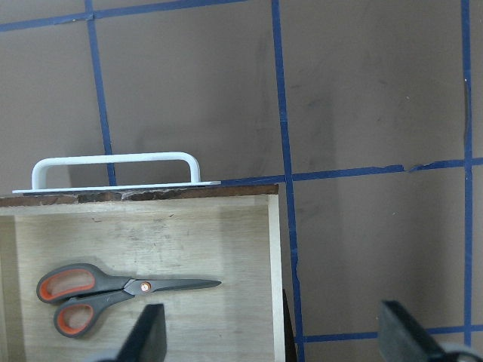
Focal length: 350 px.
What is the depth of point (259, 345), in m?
0.378
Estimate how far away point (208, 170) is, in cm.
48.3
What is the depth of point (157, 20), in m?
0.458
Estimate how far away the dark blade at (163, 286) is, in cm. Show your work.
True size ≈ 10.0 cm
Opposite edges: (124, 287), (216, 285)
Apparent size = √((216 − 124)² + (287 − 285)²) = 92 px
Distance = focal length × true size / apparent size = 350 × 10.0 / 92 = 38.0 cm
